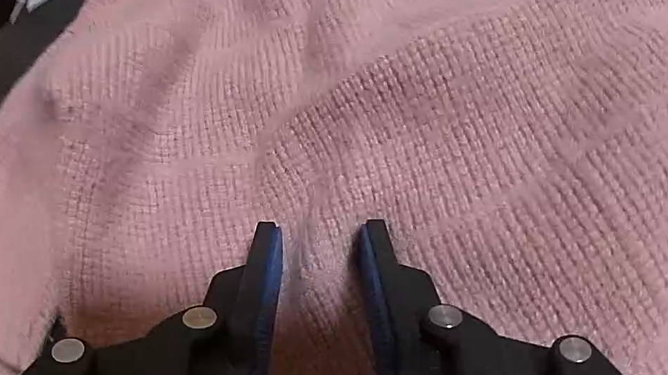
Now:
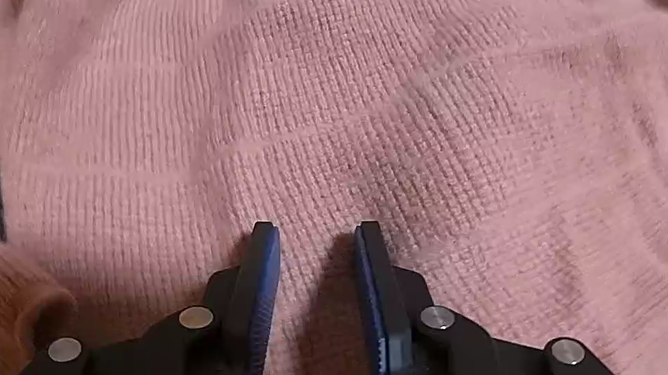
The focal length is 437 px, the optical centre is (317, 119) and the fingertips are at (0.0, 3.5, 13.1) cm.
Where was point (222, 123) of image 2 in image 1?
[326, 232]
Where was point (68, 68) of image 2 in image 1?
[125, 189]
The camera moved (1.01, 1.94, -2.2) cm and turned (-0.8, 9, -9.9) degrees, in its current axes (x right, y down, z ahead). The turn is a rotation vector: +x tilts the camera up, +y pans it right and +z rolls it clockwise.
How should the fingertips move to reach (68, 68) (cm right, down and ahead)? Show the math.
Match in image 1: (125, 189)
Lens distortion: too large to triangulate
Depth by eye ≈ 15.5 cm
Right of the camera ≈ -10.1 cm
Down from the camera ≈ -2.0 cm
Offset = (right, down, depth) − fingertips = (-10.1, -2.0, 15.5) − (0.0, 3.5, 13.1) = (-10.1, -5.5, 2.4) cm
Between the fingers? no
